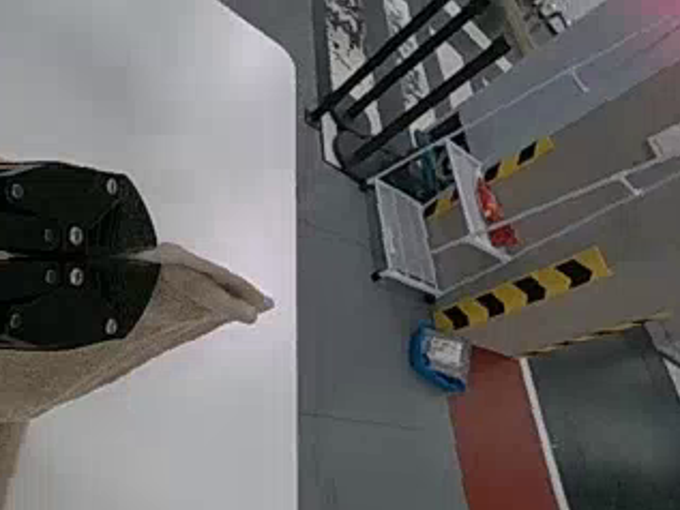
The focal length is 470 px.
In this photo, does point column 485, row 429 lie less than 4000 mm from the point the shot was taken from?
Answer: yep
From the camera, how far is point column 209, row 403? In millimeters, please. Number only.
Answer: 434
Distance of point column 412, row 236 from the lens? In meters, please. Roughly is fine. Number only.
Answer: 2.37
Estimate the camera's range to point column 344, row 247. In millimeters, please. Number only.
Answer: 2074
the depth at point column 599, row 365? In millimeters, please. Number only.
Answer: 3916
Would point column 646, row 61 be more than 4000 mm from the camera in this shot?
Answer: nope
